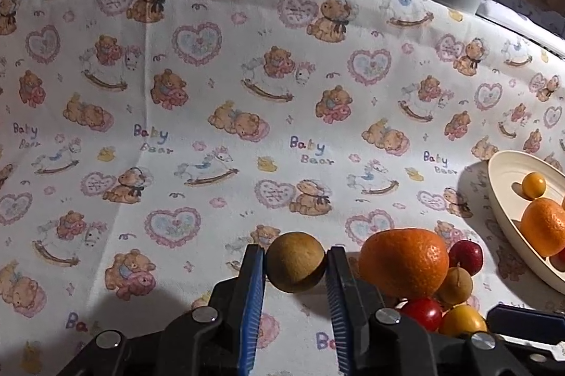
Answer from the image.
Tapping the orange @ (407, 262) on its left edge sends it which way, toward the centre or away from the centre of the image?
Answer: away from the centre
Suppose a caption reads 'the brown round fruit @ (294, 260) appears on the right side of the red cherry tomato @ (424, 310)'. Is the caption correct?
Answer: no
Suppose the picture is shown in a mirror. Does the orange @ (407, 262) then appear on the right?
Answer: no
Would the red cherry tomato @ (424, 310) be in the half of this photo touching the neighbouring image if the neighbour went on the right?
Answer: yes
